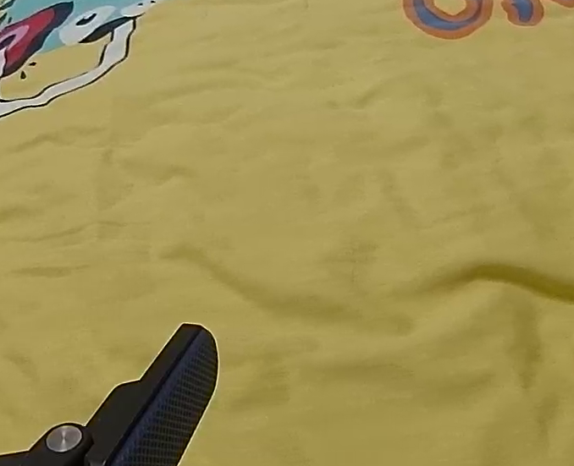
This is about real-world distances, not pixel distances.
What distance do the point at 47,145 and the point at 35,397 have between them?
9.48 inches

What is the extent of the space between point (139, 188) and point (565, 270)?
28.0 cm

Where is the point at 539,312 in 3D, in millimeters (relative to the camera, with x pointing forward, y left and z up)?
(231, -121, -41)

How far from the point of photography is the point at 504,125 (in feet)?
1.01

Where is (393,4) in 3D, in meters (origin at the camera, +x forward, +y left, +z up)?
(0.436, -0.091, 0.208)

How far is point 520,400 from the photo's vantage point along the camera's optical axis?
200 mm

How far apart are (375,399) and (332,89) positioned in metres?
0.23

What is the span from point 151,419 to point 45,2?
86.0 cm

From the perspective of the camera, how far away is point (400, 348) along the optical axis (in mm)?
235

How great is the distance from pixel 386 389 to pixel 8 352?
0.807 ft

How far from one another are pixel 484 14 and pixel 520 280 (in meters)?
0.27

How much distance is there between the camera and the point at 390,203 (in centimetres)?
29.1

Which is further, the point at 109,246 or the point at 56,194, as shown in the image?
the point at 56,194

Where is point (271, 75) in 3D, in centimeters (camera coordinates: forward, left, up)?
(40.7, 1.5, 12.5)

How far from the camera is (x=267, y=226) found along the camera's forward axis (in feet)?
1.01

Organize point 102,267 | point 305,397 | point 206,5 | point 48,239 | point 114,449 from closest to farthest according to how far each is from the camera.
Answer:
point 114,449, point 305,397, point 102,267, point 48,239, point 206,5

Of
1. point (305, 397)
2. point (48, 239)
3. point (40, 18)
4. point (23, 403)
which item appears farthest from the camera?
point (40, 18)

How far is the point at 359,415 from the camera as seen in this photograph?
22.1cm

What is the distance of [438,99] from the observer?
1.105 feet

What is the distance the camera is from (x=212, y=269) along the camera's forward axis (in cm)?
29.9

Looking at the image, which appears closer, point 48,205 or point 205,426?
point 205,426

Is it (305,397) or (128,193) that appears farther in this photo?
(128,193)

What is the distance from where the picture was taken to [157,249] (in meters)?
0.32
